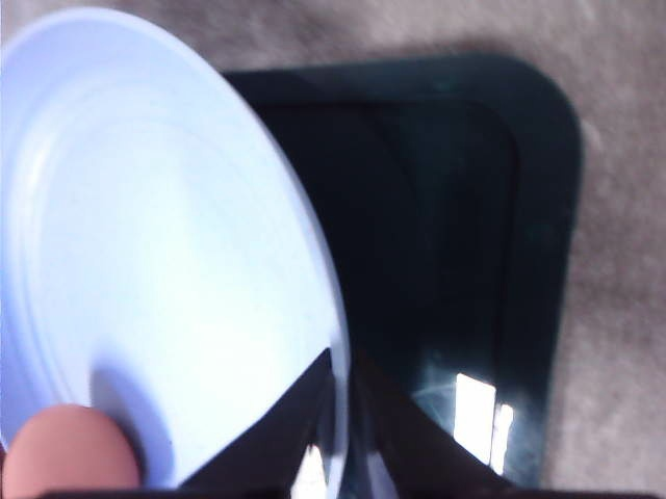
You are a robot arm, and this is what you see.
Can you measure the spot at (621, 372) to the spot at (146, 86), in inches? 6.0 inches.
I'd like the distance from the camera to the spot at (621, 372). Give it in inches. 4.4 inches.
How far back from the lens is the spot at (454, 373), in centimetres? 12.7 centimetres.
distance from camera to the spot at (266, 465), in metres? 0.071 metres.
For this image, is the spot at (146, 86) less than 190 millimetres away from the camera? Yep.
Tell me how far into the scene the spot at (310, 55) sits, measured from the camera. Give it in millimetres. 133 millimetres.
